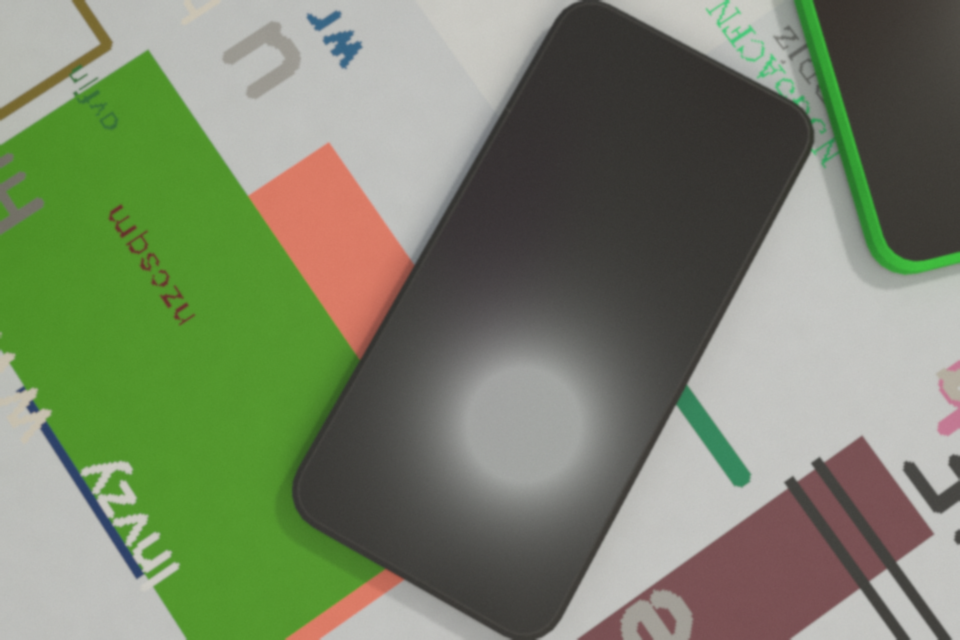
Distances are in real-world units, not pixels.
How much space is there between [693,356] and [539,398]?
3.7cm

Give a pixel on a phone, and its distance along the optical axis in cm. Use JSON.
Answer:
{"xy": [554, 319], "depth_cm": 28.4}

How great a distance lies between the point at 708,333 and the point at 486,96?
0.261 ft

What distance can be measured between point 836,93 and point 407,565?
0.151m

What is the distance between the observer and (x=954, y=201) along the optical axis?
0.288 meters

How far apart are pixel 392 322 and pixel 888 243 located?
0.387 feet

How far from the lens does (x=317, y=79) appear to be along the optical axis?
30.0cm

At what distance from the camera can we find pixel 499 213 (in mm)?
287

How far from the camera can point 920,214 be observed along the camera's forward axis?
288mm

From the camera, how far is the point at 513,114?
0.291 meters

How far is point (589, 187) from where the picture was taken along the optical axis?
0.946 ft

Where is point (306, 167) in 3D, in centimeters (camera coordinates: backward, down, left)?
(-29.7, -3.7, 4.2)

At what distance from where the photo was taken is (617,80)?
29.2 cm

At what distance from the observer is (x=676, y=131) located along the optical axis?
0.952ft

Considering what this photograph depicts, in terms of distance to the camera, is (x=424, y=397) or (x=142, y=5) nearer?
(x=424, y=397)

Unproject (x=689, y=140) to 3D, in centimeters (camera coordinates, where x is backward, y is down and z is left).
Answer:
(-29.0, -4.3, -5.0)
